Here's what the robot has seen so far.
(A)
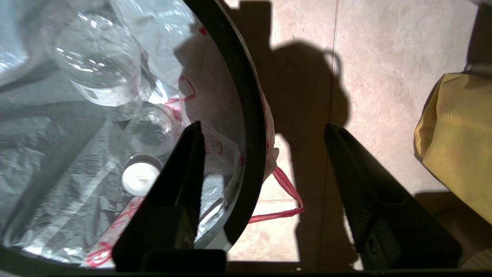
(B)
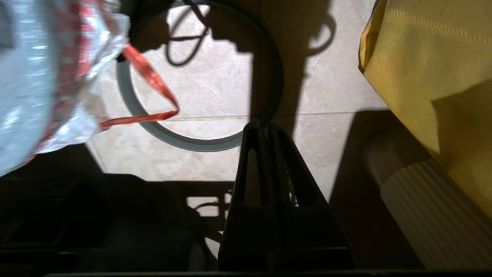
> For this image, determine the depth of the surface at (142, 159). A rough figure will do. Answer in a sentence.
That's 0.50 m.
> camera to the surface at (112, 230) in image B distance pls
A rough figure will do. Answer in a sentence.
I'd say 0.53 m.
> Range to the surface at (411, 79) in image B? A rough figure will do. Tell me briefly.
Looks like 0.32 m.
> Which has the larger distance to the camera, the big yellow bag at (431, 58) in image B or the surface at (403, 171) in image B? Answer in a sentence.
The surface at (403, 171) in image B is further.
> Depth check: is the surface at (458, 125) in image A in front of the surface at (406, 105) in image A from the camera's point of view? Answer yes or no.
yes
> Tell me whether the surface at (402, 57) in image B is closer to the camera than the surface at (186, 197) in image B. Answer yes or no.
yes
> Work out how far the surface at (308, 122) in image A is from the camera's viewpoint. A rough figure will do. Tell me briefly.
About 0.44 m.
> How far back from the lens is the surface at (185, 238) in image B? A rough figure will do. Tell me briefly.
Depth: 0.58 m.
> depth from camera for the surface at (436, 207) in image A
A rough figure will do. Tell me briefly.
Roughly 0.50 m.
